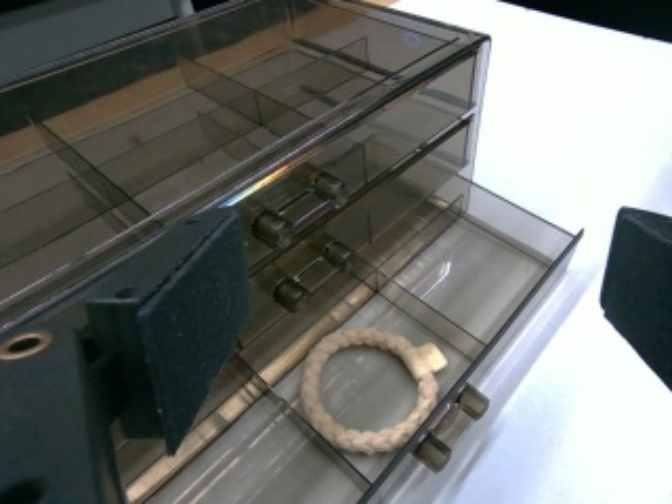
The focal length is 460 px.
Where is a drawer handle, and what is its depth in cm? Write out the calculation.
Pixel: (469, 408)
Edges: (425, 465), (479, 392)
Size in pixels = √((479 - 425)² + (465 - 392)²) = 91 px
Real size ≈ 3.4 cm
Depth = focal length × real size / size in pixels = 460 × 3.4 / 91 = 17.2 cm
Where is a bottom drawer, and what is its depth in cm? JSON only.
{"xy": [437, 280], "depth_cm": 23.8}
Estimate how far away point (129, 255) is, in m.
0.10
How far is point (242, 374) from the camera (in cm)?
17.9
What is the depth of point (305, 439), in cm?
18.4
